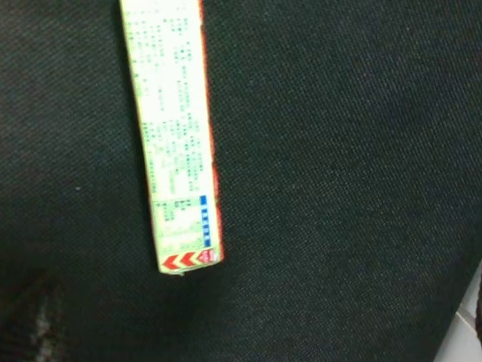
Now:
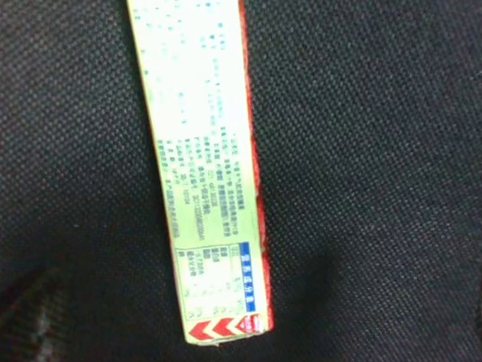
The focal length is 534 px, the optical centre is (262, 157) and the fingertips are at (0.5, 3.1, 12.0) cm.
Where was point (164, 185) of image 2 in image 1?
[147, 155]
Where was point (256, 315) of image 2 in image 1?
[211, 249]
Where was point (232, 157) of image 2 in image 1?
[195, 134]
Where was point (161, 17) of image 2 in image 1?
[148, 38]
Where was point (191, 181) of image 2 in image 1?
[167, 152]
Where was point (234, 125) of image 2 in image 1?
[197, 112]
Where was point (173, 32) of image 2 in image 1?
[156, 48]
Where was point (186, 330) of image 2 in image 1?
[160, 262]
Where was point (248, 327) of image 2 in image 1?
[205, 259]
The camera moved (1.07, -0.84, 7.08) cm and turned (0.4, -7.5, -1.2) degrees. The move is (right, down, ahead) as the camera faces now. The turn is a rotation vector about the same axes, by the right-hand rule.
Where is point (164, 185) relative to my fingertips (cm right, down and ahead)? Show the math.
Same point in image 1: (147, 155)
Lens distortion: small
Corrected for the turn = (147, 155) rotated by (-0.4, 7.5, 1.2) degrees = (219, 157)
Parallax in x = 219 - 164 = 55 px
Pixels from centre = 219 - 262 = -43 px
Depth = (focal length * move right - pixels from centre * move ahead) / parallax = (534 * 1.07 - (-43) * 7.08) / 55 = (571.38 - (-304.44)) / 55 = 875.82 / 55 = 15.9 cm
Right of the camera = (x - centre x) * depth / focal length = (164 - 262) * 15.9 / 534 = -2.9 cm
Down from the camera = (y - centre y) * depth / focal length = (185 - 157) * 15.9 / 534 = 0.8 cm
From the fingertips = (right, down, depth) - fingertips = (-2.9, 0.8, 15.9) - (0.5, 3.1, 12.0) = (-3.4, -2.3, 3.9) cm
Between the fingers? no
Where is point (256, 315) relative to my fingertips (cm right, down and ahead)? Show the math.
Same point in image 1: (211, 249)
Lens distortion: small
Corrected for the turn = (211, 249) rotated by (-0.4, 7.5, 1.2) degrees = (279, 252)
Parallax in y = 252 - 315 = -63 px
Pixels from centre = 252 - 157 = 95 px
Depth = (focal length * move down - pixels from centre * move ahead) / parallax = (534 * (-0.84) - 95 * 7.08) / (-63) = (-448.56 - 672.6) / (-63) = -1121.16 / (-63) = 17.8 cm
Right of the camera = (x - centre x) * depth / focal length = (256 - 262) * 17.8 / 534 = -0.2 cm
Down from the camera = (y - centre y) * depth / focal length = (315 - 157) * 17.8 / 534 = 5.3 cm
From the fingertips = (right, down, depth) - fingertips = (-0.2, 5.3, 17.8) - (0.5, 3.1, 12.0) = (-0.7, 2.2, 5.8) cm
Between the fingers? no
